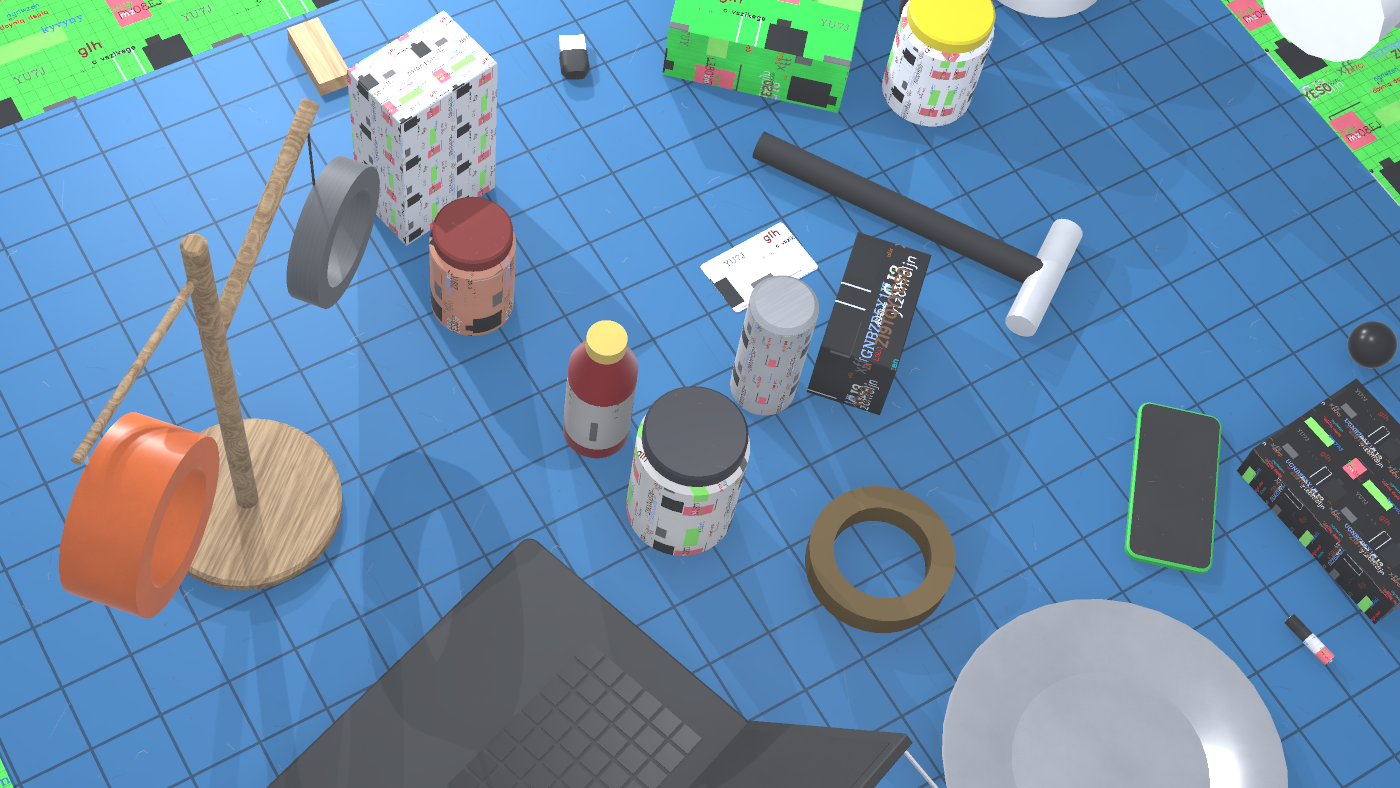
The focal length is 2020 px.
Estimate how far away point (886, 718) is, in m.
1.51
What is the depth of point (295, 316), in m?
1.62
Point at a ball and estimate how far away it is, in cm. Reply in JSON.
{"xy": [1372, 344], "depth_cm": 167.3}
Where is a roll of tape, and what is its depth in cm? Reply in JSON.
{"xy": [321, 227], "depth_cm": 141.7}
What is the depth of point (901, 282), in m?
1.61
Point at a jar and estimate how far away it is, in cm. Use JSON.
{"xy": [472, 266], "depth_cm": 153.9}
